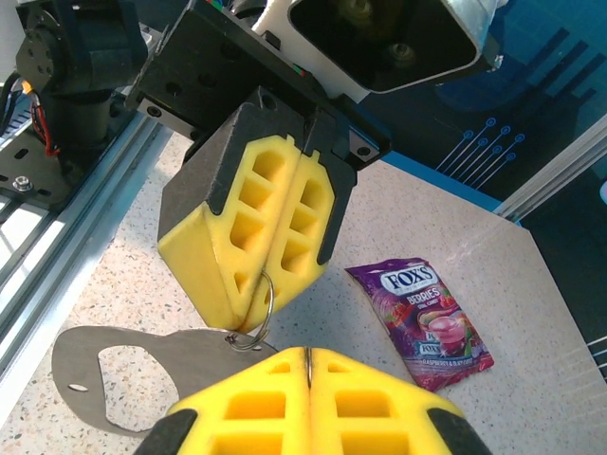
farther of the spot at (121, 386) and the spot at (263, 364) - the spot at (121, 386)
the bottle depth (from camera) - bottle not found
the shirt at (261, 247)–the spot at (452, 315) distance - no shirt in this image
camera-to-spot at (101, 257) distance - 12.9 inches
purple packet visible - true
